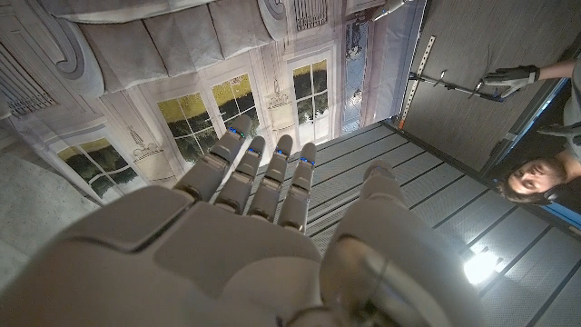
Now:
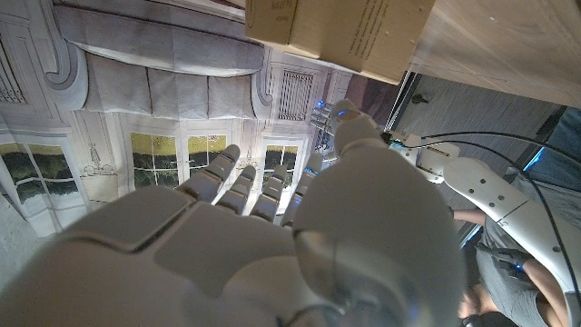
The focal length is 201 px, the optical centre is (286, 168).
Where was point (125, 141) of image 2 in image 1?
[156, 113]
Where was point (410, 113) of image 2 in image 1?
out of view
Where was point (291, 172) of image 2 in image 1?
[325, 93]
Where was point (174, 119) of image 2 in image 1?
[192, 71]
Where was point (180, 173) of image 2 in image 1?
[217, 130]
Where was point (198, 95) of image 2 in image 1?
[205, 33]
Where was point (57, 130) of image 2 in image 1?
[95, 122]
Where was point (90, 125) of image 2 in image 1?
[119, 108]
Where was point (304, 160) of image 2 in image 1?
[336, 74]
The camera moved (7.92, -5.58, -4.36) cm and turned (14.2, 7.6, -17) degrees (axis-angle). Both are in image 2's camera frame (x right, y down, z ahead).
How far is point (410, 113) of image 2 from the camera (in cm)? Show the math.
Same point in image 1: out of view, so can't triangulate
Depth by eye: about 206.9 cm
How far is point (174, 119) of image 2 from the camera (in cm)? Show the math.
Same point in image 1: (192, 71)
Lens distortion: small, but non-square pixels can throw off triangulation
Depth by eye: about 72.4 cm
